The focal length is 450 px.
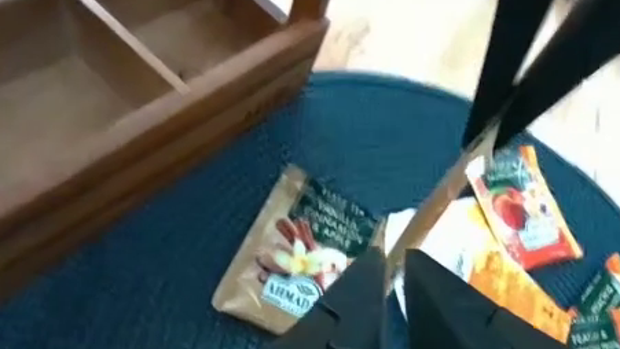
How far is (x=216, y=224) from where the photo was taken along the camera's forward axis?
20.2cm

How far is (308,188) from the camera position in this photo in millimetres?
221

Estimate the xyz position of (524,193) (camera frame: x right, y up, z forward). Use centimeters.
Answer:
(13.3, -1.1, 26.4)

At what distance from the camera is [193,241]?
0.20m

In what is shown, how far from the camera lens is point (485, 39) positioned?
1.107 feet

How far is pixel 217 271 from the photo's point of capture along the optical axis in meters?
0.19

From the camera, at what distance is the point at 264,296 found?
0.19 meters

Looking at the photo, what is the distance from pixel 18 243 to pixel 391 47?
23.4 cm

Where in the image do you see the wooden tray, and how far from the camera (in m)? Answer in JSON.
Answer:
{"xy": [81, 95], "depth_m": 0.206}

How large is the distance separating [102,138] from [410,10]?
0.804 feet

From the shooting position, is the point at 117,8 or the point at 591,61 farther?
the point at 117,8

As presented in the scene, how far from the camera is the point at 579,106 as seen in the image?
1.093ft

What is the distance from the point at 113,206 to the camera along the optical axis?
0.592 feet

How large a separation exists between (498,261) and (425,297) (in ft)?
0.54

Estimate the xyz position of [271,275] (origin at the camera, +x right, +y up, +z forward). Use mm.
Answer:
(-16, -44, 194)

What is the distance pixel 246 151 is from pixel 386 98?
0.322 ft

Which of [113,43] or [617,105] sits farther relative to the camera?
[617,105]

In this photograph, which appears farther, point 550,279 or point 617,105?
point 617,105
